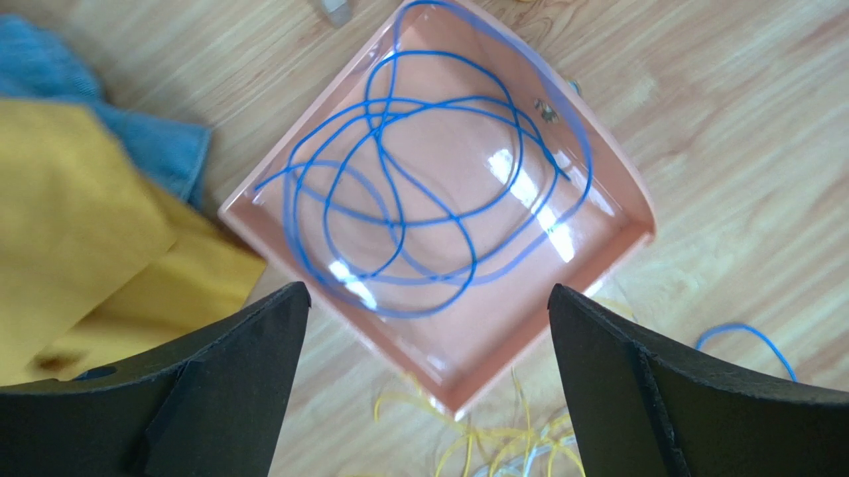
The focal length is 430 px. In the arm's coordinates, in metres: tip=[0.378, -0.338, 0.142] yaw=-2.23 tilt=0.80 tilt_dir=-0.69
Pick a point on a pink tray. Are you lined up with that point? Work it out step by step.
Pink tray: pixel (477, 362)
Going straight down, the gripper lands at: (423, 257)
Error right in the picture ~ 0.036 m
Error up in the picture ~ -0.071 m
Picture right, in the arm's axes = (cos(yaw), sin(yaw)) = (cos(-2.23), sin(-2.23)) = (-0.612, -0.790)
Picture up, in the arm's axes = (-sin(yaw), cos(yaw)) = (0.790, -0.612)
Move = error right * picture right + error up * picture up = 0.036 * (-0.612, -0.790) + (-0.071) * (0.790, -0.612) = (-0.078, 0.015) m
Goal = tip + move = (0.378, -0.338) + (-0.078, 0.015) = (0.300, -0.323) m
Length of the move = sqrt((-0.078)**2 + 0.015**2) = 0.079 m
Lined up (within 0.02 m)? 0.079 >= 0.02, so no
